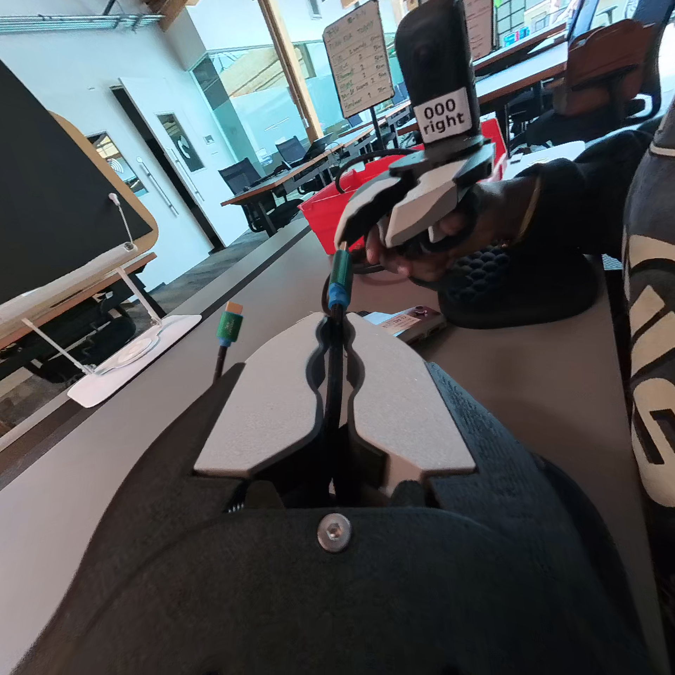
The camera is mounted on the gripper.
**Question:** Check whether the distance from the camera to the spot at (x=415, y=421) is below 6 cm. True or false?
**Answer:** false

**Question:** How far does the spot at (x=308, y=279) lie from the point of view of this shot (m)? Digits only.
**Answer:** 0.500

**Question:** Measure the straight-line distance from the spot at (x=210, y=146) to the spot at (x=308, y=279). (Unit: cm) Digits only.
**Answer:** 586.7

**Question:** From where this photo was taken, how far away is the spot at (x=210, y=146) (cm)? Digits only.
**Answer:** 491.3

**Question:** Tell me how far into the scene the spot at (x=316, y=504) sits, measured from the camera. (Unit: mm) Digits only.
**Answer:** 186

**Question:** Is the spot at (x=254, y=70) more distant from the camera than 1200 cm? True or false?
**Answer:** false

